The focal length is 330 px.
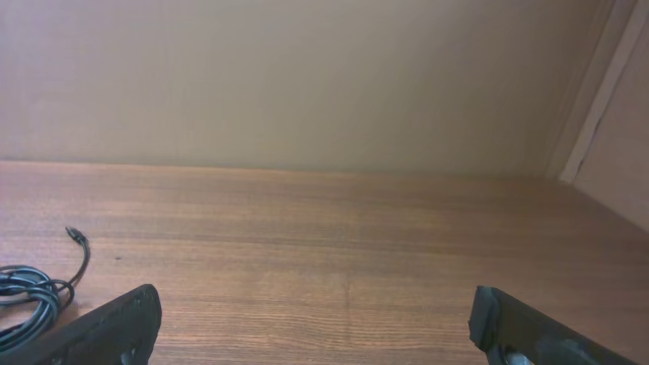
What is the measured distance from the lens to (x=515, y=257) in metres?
0.42

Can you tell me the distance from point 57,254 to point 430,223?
480mm

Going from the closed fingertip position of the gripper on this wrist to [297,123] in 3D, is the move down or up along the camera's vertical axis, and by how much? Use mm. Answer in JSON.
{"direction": "up", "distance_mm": 142}

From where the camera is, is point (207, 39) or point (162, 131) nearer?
point (207, 39)

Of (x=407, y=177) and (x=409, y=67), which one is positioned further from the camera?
(x=407, y=177)

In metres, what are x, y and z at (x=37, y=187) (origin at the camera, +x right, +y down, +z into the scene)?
(-0.452, 0.008, 0.517)

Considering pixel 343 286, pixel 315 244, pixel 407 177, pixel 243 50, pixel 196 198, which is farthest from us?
pixel 407 177

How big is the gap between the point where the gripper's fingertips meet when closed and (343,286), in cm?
27.6

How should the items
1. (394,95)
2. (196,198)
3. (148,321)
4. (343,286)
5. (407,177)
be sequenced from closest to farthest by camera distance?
(148,321) < (343,286) < (196,198) < (394,95) < (407,177)

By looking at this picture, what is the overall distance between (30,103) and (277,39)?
17.64 inches

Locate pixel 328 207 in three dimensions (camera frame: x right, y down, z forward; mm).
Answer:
(11, 40, 511)

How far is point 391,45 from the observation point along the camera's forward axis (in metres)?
0.55

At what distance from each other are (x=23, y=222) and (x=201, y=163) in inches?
10.73

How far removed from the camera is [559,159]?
652 mm

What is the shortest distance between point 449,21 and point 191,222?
0.51 meters

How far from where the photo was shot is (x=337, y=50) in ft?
1.80

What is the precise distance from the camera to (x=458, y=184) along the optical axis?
2.023 feet

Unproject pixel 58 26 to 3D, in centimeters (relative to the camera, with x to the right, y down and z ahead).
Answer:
(-41.9, -24.7, 51.9)

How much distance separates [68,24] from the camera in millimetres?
519

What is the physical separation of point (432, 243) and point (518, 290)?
0.11 m

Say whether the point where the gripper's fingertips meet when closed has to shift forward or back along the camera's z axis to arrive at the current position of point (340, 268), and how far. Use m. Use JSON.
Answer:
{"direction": "forward", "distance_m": 0.290}

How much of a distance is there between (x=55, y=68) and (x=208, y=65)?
0.26 metres

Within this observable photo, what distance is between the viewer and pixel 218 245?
1.346 ft

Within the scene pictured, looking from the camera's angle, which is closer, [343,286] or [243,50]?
[343,286]

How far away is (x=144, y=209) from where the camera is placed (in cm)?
47.6

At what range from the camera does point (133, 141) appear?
0.61 metres

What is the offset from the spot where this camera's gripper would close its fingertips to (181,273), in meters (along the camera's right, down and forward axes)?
(-0.155, 0.066, 0.267)
